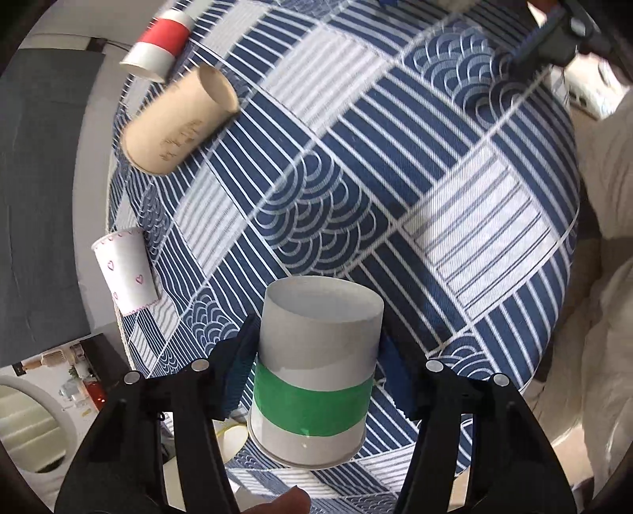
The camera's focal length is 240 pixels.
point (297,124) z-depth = 6 inches
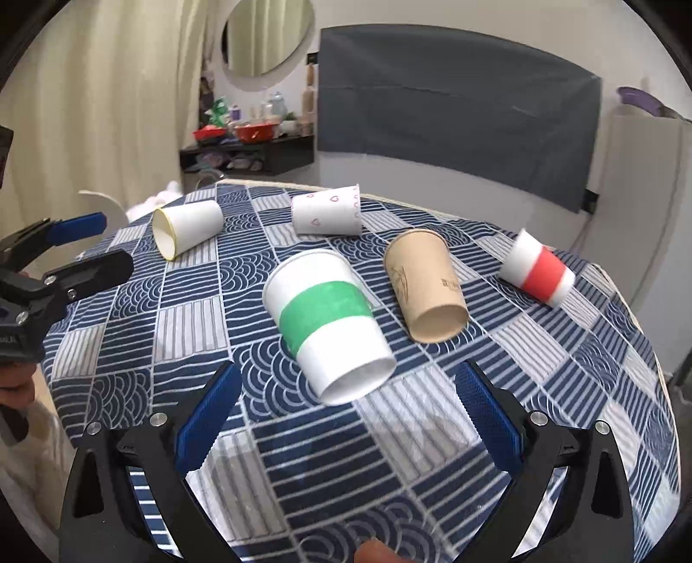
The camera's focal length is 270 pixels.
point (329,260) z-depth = 7 inches
